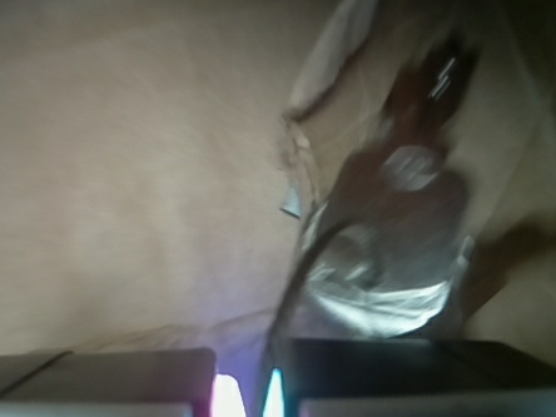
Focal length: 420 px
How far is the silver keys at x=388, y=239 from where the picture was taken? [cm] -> 8.1
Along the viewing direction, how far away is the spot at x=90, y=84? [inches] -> 3.2
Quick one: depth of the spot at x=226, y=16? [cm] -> 8.7
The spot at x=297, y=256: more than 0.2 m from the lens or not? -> No
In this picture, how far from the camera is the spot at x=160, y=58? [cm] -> 8.5
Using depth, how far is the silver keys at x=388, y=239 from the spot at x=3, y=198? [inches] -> 3.0
